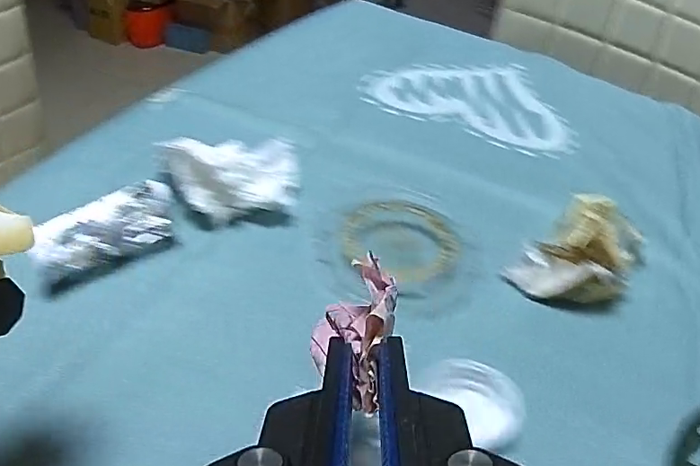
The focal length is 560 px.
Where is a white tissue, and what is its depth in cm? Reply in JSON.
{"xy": [225, 182], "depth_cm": 27.9}
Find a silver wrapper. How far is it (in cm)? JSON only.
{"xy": [125, 223], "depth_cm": 25.2}
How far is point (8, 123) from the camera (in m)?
0.587
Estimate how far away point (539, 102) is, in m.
0.447
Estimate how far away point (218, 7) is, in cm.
209.6
